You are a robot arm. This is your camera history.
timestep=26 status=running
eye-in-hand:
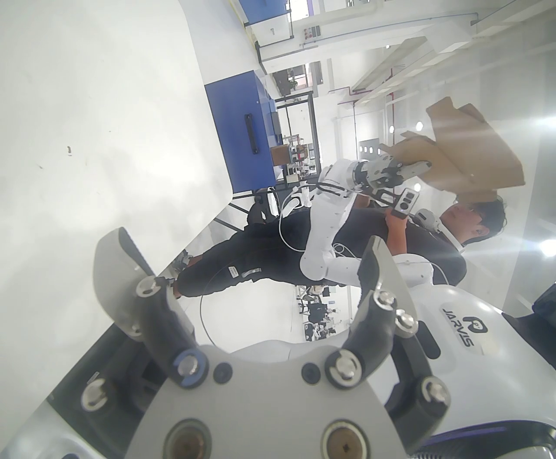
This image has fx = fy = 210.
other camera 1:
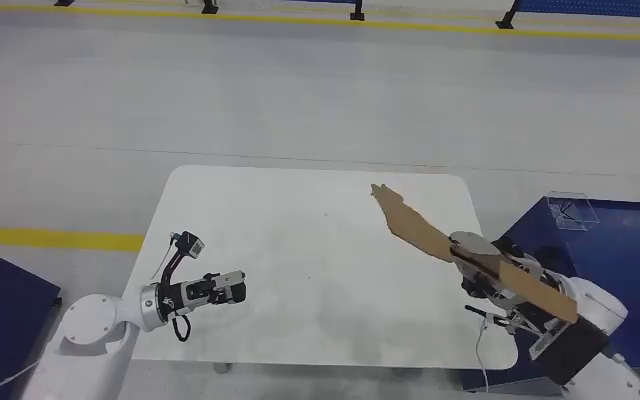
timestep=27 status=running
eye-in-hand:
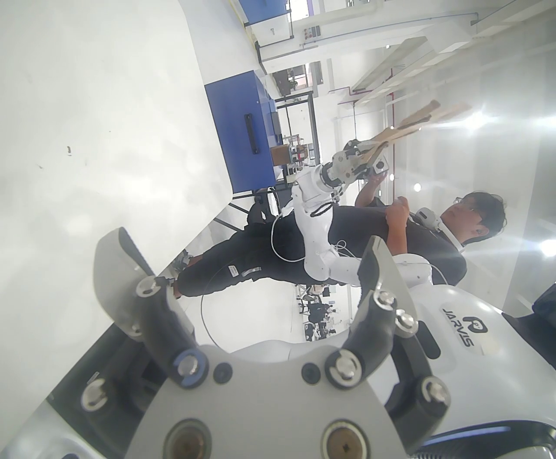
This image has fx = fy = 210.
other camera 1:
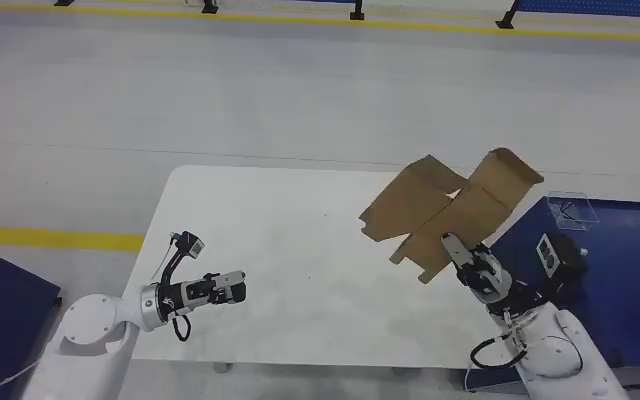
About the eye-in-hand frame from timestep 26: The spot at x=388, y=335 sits three inches from the camera.
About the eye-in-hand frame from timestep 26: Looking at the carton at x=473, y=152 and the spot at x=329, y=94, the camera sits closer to the carton at x=473, y=152.
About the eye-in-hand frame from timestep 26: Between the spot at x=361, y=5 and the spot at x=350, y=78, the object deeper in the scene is the spot at x=350, y=78.
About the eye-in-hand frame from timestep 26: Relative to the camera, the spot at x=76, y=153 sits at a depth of nine inches.
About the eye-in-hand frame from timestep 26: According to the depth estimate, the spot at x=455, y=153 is twelve inches from the camera.
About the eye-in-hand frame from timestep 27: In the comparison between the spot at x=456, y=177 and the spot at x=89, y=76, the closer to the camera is the spot at x=89, y=76.
